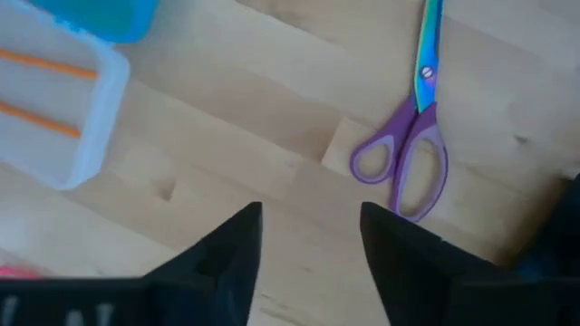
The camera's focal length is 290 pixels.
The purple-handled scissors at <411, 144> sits 23.0 centimetres from the camera.
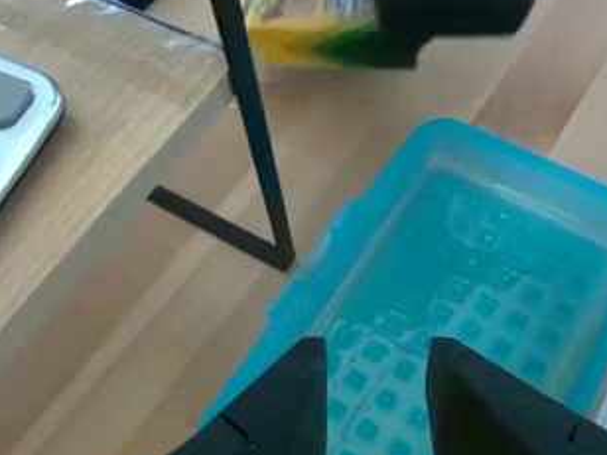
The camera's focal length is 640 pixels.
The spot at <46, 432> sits 30.4 centimetres from the camera.
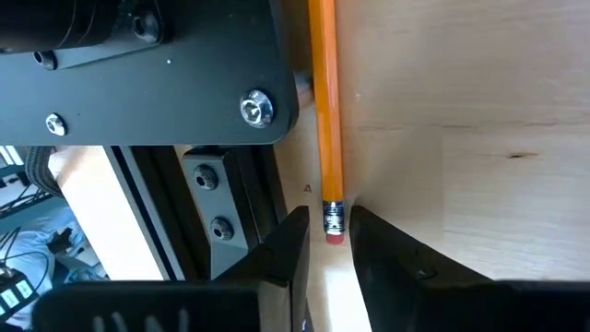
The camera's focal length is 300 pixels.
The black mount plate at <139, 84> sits 9.2 centimetres from the camera.
